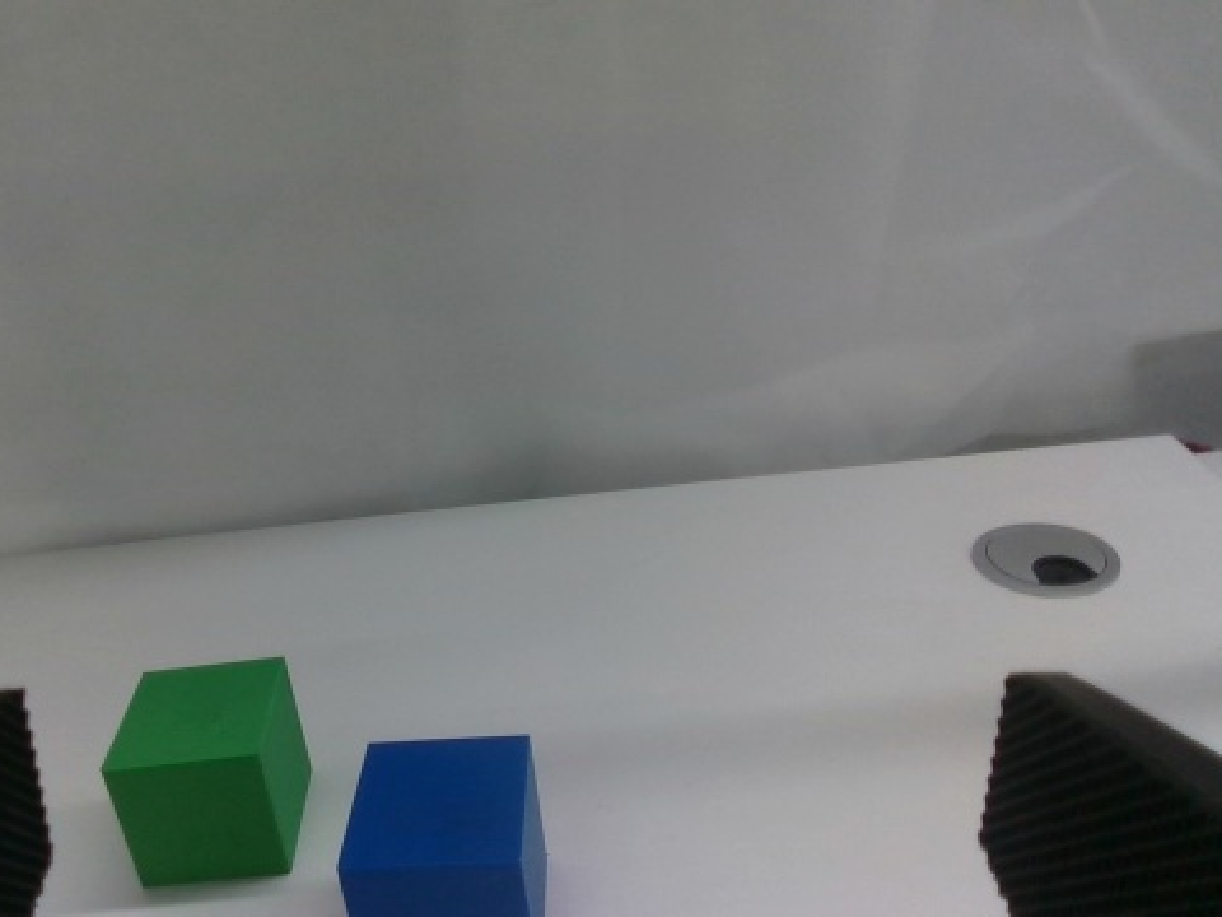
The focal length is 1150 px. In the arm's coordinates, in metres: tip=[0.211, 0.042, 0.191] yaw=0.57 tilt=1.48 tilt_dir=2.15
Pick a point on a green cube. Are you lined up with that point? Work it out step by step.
Green cube: at (202, 767)
Going straight down, the gripper lands: below the picture
Error right in the picture ≈ -0.104 m
Error up in the picture ≈ 0.186 m
Picture right, in the arm's axes = (cos(yaw), sin(yaw)) = (cos(0.57), sin(0.57)) = (0.842, 0.540)
Picture up, in the arm's axes = (-sin(yaw), cos(yaw)) = (-0.540, 0.842)
Move = error right × picture right + error up × picture up = -0.104 × (0.842, 0.540) + 0.186 × (-0.540, 0.842) = (-0.188, 0.100) m
New position = tip + move = (0.211, 0.042) + (-0.188, 0.100) = (0.023, 0.142) m
Length of the move = √((-0.188)² + 0.100²) = 0.213 m
Lined up (within 0.02 m)? 0.213 ≥ 0.02, so no
